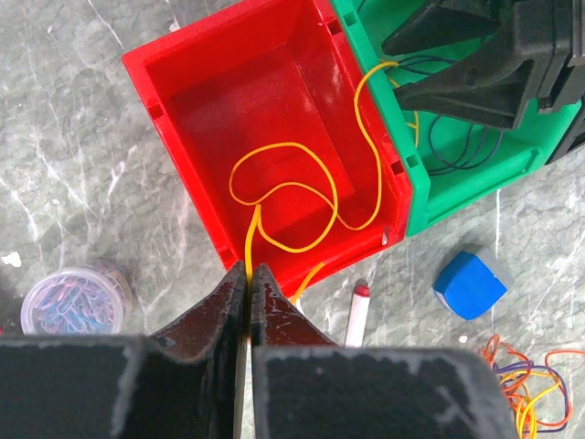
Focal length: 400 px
- lens-to-point x=579, y=116 distance (cm): 26.6
- measured distance point x=84, y=377 to point x=345, y=282 (cm): 29.8
- depth at point x=380, y=123 (cm): 23.5
- distance camera to point x=345, y=282 (cm): 32.1
